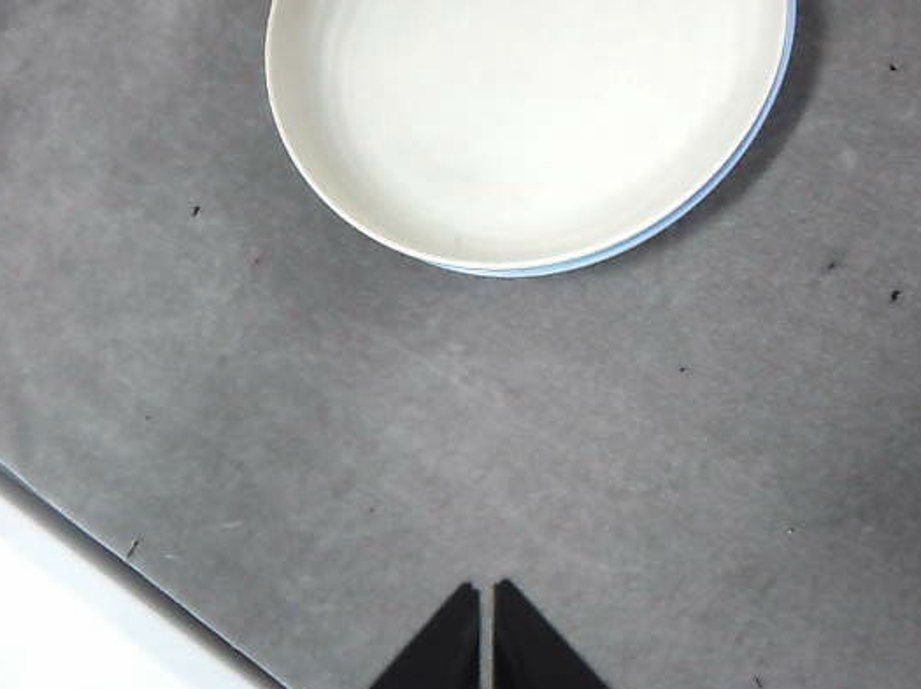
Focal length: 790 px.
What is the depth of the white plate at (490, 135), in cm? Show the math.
Physical span ≈ 18.8 cm
Opposite edges: (283, 137), (751, 137)
Span in pixels = 751 - 283 = 468 px
Distance = focal length * physical span / span in pixels = 790 * 18.8 / 468 = 31.7 cm
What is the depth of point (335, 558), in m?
0.33
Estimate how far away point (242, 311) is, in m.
0.36
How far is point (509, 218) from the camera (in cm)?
32.3
